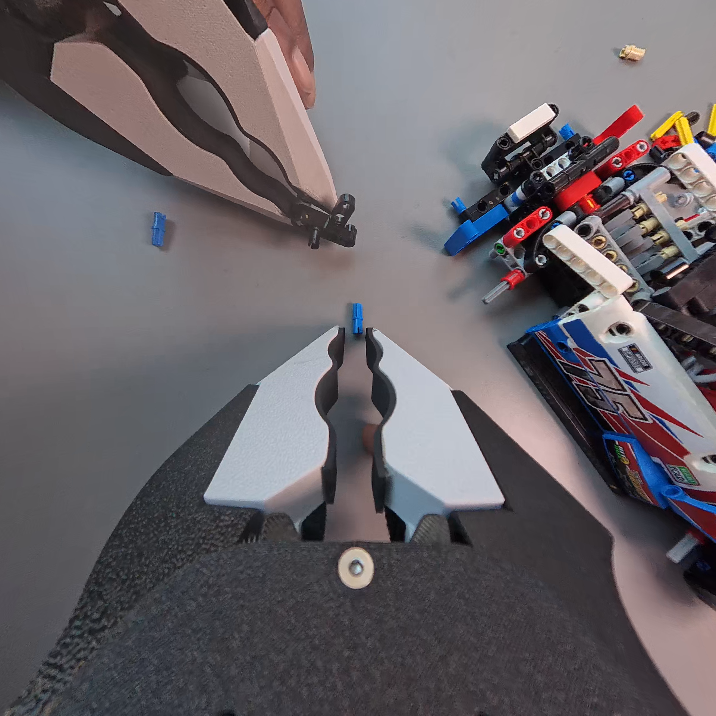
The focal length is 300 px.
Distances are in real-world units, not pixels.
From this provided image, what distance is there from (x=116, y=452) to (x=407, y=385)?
0.141 metres

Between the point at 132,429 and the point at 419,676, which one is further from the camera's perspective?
the point at 132,429

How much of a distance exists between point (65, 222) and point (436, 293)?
188 mm

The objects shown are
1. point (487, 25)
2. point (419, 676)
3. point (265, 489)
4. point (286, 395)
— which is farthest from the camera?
point (487, 25)

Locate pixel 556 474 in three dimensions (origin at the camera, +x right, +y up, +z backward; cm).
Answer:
(10.5, -6.2, -15.9)

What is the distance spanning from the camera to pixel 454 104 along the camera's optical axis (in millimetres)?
171

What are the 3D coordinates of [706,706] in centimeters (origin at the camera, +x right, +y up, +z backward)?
(18.0, -17.9, -15.5)

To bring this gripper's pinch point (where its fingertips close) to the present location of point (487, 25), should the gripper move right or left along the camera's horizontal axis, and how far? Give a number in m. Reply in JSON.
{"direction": "right", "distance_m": 0.076}

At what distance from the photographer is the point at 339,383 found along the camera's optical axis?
153 mm

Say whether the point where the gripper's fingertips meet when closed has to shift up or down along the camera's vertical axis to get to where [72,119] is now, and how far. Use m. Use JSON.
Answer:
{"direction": "up", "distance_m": 0.074}

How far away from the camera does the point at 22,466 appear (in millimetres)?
137

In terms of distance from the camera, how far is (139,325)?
14.6cm

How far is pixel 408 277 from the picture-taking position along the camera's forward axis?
0.161m

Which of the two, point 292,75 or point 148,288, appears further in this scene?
point 148,288

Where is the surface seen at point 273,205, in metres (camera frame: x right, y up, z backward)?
(-0.038, 0.068, -0.134)

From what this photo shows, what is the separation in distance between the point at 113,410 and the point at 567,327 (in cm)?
21.3

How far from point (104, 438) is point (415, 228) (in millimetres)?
186

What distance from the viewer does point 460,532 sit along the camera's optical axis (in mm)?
60

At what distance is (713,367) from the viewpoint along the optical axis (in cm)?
11.7

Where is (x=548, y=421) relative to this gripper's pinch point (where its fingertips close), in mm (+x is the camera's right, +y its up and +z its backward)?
(102, -48, -8)

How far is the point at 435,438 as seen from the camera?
0.078 m

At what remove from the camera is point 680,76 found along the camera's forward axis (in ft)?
0.609

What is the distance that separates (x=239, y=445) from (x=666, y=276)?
166 millimetres

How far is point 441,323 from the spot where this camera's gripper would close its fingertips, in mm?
45

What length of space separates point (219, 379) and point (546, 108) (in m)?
0.207

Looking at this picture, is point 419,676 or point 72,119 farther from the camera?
point 72,119

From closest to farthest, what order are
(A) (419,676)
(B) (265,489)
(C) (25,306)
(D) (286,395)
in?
(A) (419,676) → (B) (265,489) → (D) (286,395) → (C) (25,306)
